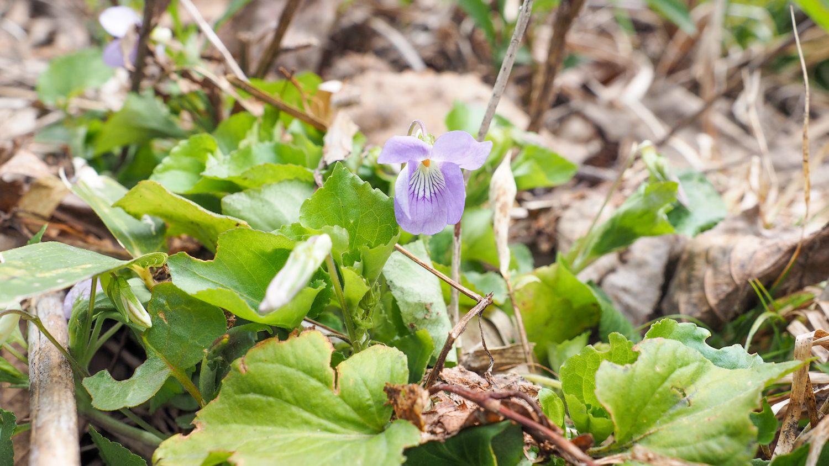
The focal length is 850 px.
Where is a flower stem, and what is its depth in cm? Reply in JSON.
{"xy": [343, 303], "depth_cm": 14.0}
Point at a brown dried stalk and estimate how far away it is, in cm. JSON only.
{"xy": [278, 104], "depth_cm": 19.5}
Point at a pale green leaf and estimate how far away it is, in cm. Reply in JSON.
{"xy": [245, 276], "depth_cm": 14.2}
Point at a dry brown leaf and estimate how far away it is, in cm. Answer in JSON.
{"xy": [502, 210], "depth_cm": 17.1}
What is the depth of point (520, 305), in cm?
17.3
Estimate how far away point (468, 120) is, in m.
0.21
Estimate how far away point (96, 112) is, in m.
0.23
